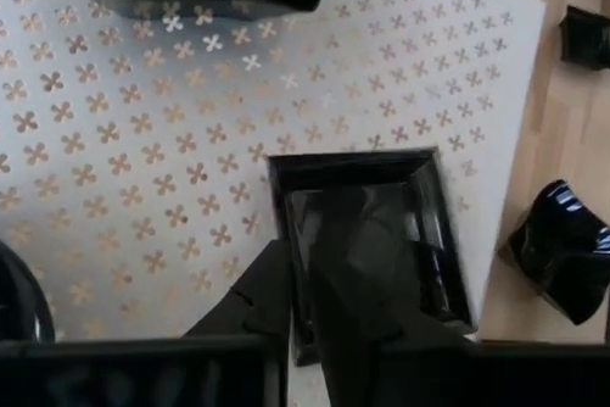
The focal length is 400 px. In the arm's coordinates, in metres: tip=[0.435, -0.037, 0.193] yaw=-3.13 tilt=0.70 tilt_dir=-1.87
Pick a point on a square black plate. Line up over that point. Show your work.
Square black plate: at (369, 255)
Where the gripper would land: (279, 270)
Gap right in the image ≈ 0.029 m
Gap up in the image ≈ 0.005 m
Image right, in the arm's axes = (cos(yaw), sin(yaw)) = (cos(-3.13), sin(-3.13)) = (-1.000, -0.012)
Image up, in the arm's axes = (-sin(yaw), cos(yaw)) = (0.012, -1.000)
Move = gap right · image right + gap up · image up = 0.029 · (-1.000, -0.012) + 0.005 · (0.012, -1.000) = (-0.029, -0.005) m
Goal = tip + move = (0.435, -0.037) + (-0.029, -0.005) = (0.406, -0.042) m
Distance to move = √((-0.029)² + (-0.005)²) = 0.029 m
Already lined up (within 0.02 m)? 0.029 ≥ 0.02, so no
